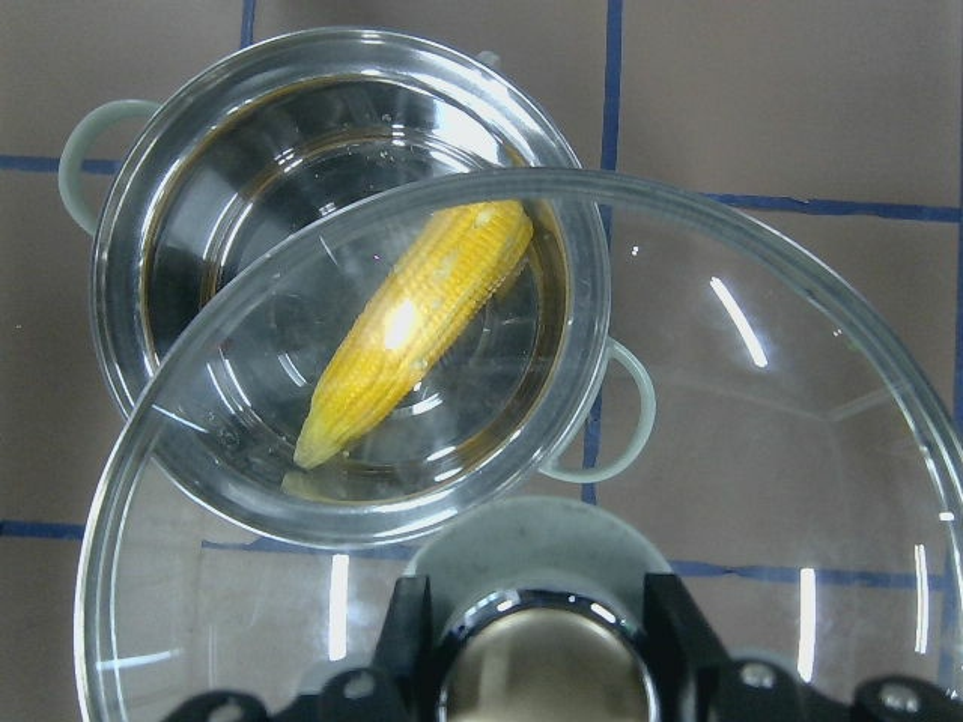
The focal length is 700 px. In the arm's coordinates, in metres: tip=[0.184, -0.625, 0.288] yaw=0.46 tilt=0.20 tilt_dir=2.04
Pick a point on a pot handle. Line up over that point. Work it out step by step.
Pot handle: pixel (115, 112)
Spot straight below the gripper: (536, 612)
Offset right in the image ≈ -0.186 m
Offset up in the image ≈ 0.197 m
Image right, in the arm's axes = (cos(yaw), sin(yaw)) = (cos(0.46), sin(0.46)) = (0.896, 0.444)
Image up, in the arm's axes = (-sin(yaw), cos(yaw)) = (-0.444, 0.896)
Move = offset right · image right + offset up · image up = -0.186 · (0.896, 0.444) + 0.197 · (-0.444, 0.896) = (-0.254, 0.094) m
New position = tip + move = (0.184, -0.625) + (-0.254, 0.094) = (-0.070, -0.531) m
Distance to move = √((-0.254)² + 0.094²) = 0.271 m
Already lined up (within 0.02 m)? 0.271 ≥ 0.02, so no
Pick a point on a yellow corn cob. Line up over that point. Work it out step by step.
Yellow corn cob: pixel (470, 247)
Spot straight below the gripper: (536, 612)
Offset right in the image ≈ -0.017 m
Offset up in the image ≈ 0.135 m
Image right, in the arm's axes = (cos(yaw), sin(yaw)) = (cos(0.46), sin(0.46)) = (0.896, 0.444)
Image up, in the arm's axes = (-sin(yaw), cos(yaw)) = (-0.444, 0.896)
Move = offset right · image right + offset up · image up = -0.017 · (0.896, 0.444) + 0.135 · (-0.444, 0.896) = (-0.075, 0.113) m
New position = tip + move = (0.184, -0.625) + (-0.075, 0.113) = (0.109, -0.512) m
Distance to move = √((-0.075)² + 0.113²) = 0.136 m
Already lined up (within 0.02 m)? 0.136 ≥ 0.02, so no
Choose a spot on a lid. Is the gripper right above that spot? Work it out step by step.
Lid: pixel (793, 480)
Spot straight below the gripper: (536, 612)
Offset right in the image ≈ 0.185 m
Offset up in the image ≈ 0.003 m
Image right, in the arm's axes = (cos(yaw), sin(yaw)) = (cos(0.46), sin(0.46)) = (0.896, 0.444)
Image up, in the arm's axes = (-sin(yaw), cos(yaw)) = (-0.444, 0.896)
Move = offset right · image right + offset up · image up = 0.185 · (0.896, 0.444) + 0.003 · (-0.444, 0.896) = (0.164, 0.085) m
New position = tip + move = (0.184, -0.625) + (0.164, 0.085) = (0.348, -0.540) m
Distance to move = √(0.164² + 0.085²) = 0.185 m
Lined up (within 0.02 m)? 0.185 ≥ 0.02, so no
